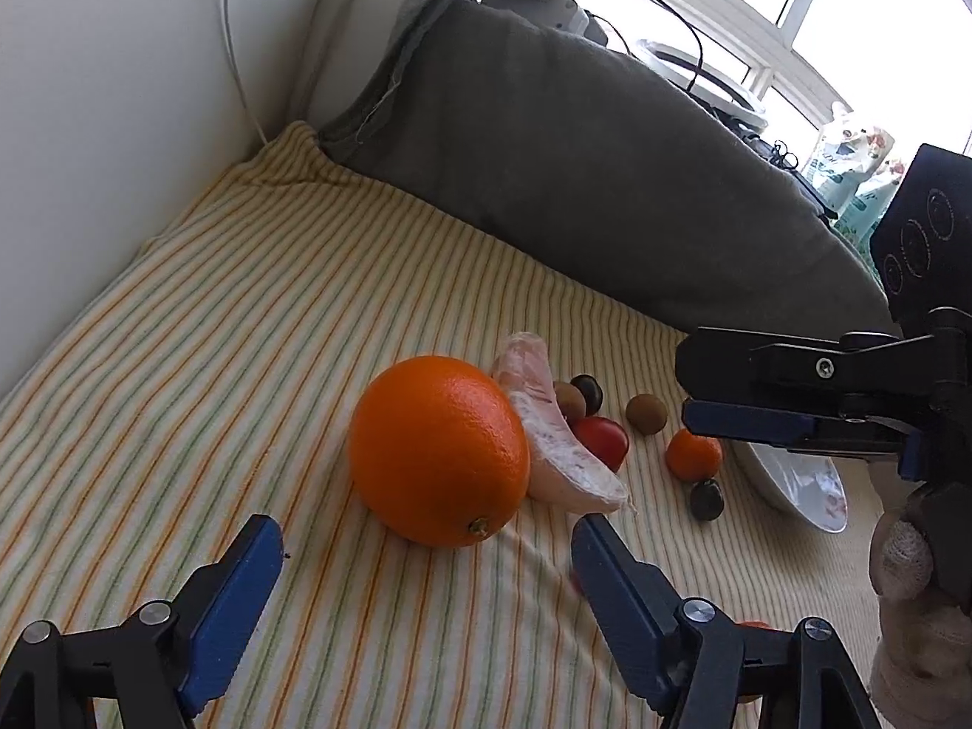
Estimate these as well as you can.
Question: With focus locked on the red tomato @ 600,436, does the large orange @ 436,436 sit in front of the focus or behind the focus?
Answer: In front of the focus

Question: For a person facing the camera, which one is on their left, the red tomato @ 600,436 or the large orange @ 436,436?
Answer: The red tomato

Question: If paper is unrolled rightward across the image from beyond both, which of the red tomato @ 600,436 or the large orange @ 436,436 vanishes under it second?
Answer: The red tomato

